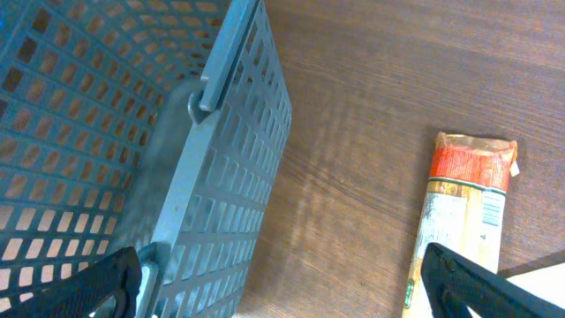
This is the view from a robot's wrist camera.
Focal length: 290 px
### my fingertips and the grey perforated basket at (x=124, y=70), less than 18 centimetres apart?
No.

